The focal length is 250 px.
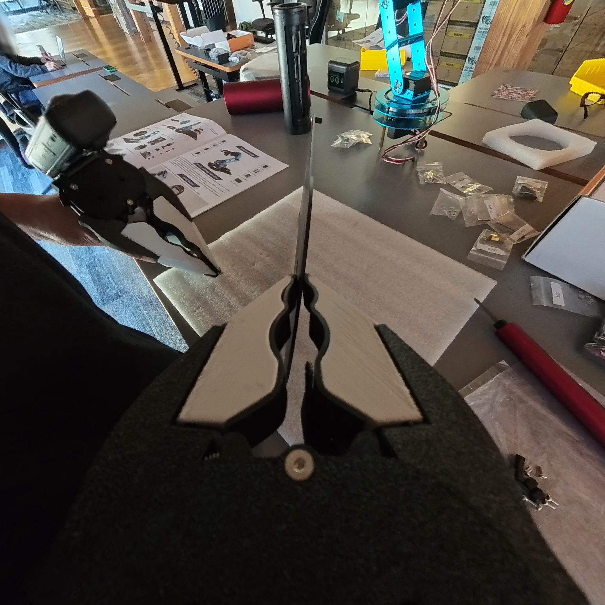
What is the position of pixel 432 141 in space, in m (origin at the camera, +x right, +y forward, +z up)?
(0.253, 0.492, 0.313)

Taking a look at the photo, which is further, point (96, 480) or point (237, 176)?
point (237, 176)

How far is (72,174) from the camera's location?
0.237 metres

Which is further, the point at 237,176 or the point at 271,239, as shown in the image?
the point at 237,176

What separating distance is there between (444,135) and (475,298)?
40.9cm

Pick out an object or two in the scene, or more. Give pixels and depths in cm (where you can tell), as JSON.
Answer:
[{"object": "foam ring", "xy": [537, 144]}, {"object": "thin black metal plate", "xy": [306, 196]}, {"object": "white box", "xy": [573, 242], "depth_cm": 26.2}, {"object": "open booklet", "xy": [203, 157], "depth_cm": 51.2}, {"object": "red cylinder", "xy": [255, 96], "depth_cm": 59.2}, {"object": "white foam sheet", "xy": [376, 262], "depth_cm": 32.2}]

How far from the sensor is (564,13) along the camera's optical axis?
5.323 ft

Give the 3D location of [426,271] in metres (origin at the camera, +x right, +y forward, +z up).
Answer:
(0.150, 0.308, 0.038)

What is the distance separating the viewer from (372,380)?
2.90 inches

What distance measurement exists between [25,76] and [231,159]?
380.4 cm

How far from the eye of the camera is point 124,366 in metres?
0.216

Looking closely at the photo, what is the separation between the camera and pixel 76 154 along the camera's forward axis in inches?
7.82

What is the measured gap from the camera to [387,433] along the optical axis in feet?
0.200

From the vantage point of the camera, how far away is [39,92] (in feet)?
7.278

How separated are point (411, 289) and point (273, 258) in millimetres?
176

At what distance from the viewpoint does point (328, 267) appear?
322 mm

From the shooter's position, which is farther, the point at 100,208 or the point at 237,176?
the point at 237,176

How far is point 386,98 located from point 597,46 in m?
4.359
